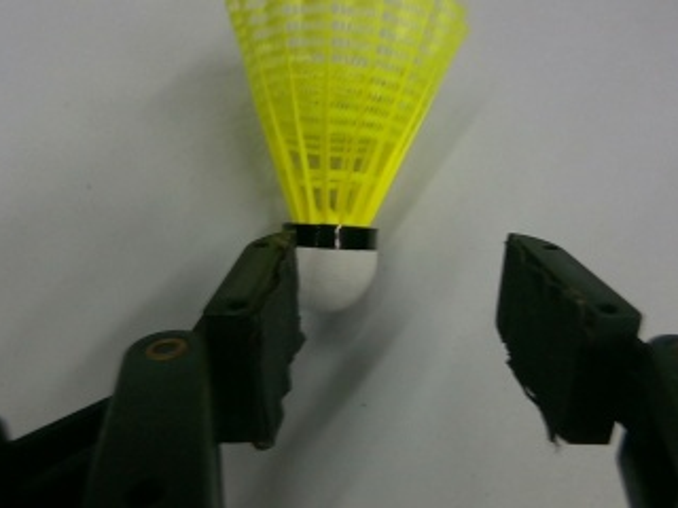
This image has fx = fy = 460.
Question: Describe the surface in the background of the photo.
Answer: It is a plain, smooth, pale grey or whitish surface.

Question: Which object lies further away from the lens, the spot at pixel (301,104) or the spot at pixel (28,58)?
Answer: The spot at pixel (28,58)

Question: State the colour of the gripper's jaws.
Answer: The gripper's jaws are black.

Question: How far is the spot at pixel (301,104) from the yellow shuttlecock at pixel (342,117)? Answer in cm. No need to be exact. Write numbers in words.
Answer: One centimetre

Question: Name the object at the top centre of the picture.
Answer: It is a shuttlecock.

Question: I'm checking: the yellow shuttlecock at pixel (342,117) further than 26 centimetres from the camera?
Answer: No

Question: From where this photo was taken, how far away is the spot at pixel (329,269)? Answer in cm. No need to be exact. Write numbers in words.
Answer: Ten centimetres

